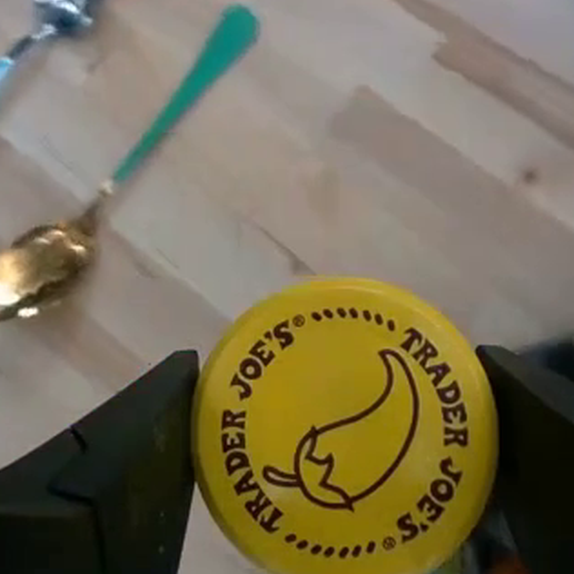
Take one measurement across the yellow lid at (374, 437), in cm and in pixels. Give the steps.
Real size ≈ 4.6 cm
Opposite edges: (193, 437), (496, 437)
Apparent size = 496 − 193 = 303 px
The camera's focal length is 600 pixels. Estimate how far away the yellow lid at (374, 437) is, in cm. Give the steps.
Depth = focal length × real size / apparent size = 600 × 4.6 / 303 = 9.1 cm
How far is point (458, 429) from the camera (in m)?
0.090
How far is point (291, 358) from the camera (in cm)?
9.4
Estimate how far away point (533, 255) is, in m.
0.279
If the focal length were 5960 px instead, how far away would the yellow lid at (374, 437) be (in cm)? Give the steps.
Depth = focal length × real size / apparent size = 5960 × 4.6 / 303 = 90.5 cm
